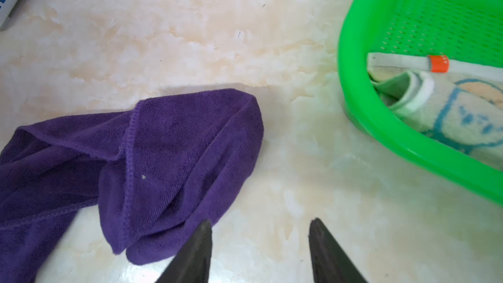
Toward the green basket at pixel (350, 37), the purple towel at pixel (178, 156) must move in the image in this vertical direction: up.
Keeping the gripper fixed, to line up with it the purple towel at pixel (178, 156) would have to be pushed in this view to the right.
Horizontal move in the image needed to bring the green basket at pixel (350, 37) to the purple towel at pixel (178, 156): left.
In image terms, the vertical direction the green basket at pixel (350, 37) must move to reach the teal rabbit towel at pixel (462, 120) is down.
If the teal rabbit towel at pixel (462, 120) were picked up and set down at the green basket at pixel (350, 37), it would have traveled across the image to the left.
